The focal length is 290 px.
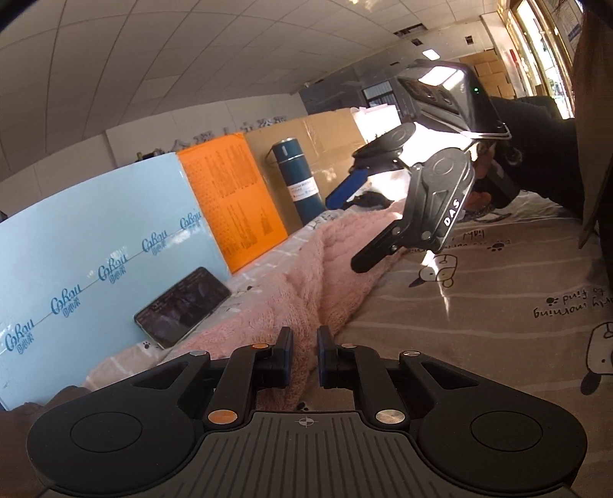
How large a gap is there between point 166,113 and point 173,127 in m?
0.28

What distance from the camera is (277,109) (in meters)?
5.42

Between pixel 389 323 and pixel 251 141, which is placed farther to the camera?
pixel 251 141

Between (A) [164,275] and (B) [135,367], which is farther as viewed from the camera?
(A) [164,275]

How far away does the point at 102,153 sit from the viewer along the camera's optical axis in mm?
3084

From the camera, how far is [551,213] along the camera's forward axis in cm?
26.0

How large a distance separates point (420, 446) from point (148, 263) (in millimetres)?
442

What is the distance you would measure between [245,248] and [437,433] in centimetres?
60.4

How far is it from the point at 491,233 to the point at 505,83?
164.29 inches

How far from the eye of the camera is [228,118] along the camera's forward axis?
4581mm

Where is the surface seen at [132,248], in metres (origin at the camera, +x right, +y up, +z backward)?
(-0.265, 0.024, -0.376)

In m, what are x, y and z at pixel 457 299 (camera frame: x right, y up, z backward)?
(0.128, -0.030, -0.221)

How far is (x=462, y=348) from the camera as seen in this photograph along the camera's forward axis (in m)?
0.17

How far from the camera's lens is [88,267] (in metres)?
0.31

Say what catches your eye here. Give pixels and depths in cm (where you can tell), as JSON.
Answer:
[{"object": "pink cable-knit sweater", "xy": [326, 264]}, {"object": "cartoon-print bedsheet", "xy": [479, 326], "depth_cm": 18.1}]

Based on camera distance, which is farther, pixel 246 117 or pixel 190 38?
pixel 246 117

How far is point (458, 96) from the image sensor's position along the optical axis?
157 mm

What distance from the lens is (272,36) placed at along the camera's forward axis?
2.79 meters
